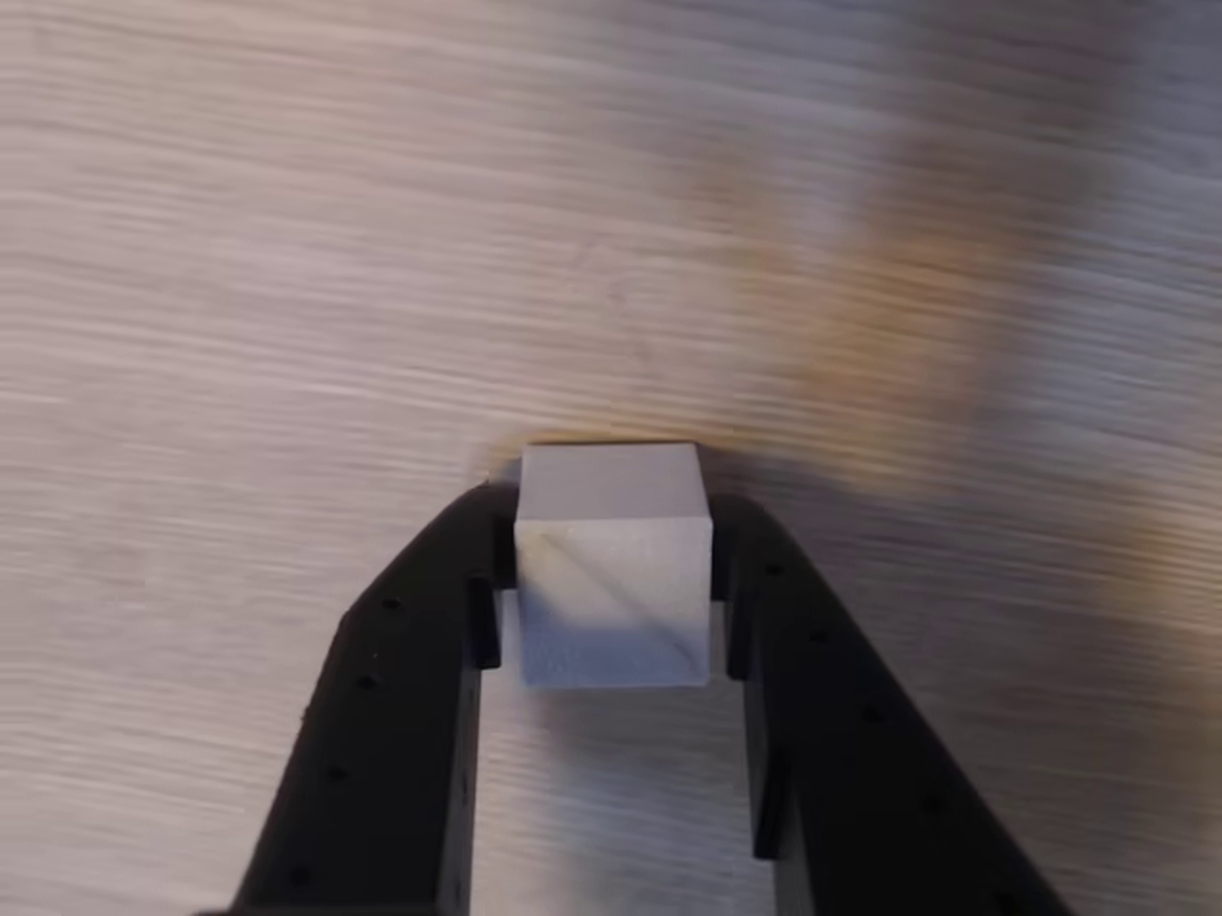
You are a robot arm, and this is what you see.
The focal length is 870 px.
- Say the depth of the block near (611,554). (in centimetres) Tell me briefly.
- Roughly 11.4 cm.
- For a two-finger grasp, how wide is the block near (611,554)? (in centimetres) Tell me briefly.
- Around 2.6 cm across.
